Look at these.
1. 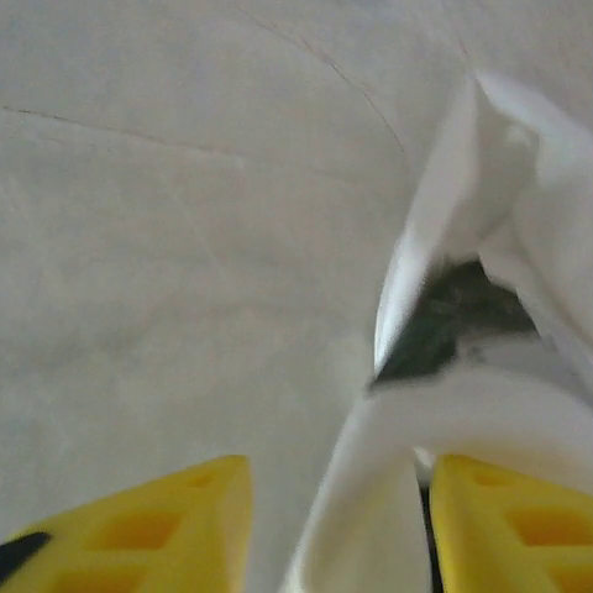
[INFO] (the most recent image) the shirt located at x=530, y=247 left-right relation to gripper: right
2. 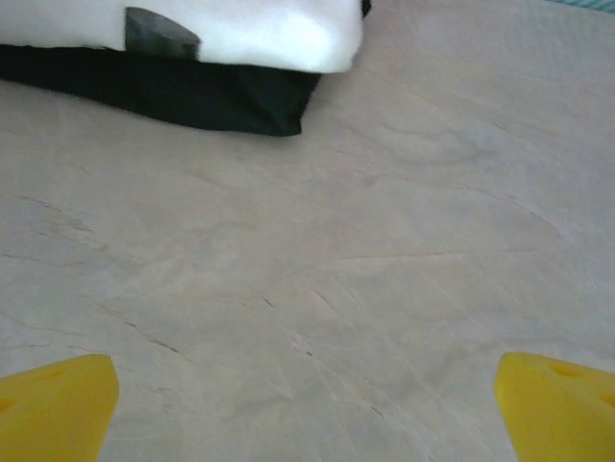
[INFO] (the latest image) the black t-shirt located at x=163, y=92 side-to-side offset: left by 7.5 centimetres
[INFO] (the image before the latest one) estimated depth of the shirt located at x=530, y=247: 19.0 centimetres
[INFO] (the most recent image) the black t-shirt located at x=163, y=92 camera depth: 20.2 centimetres
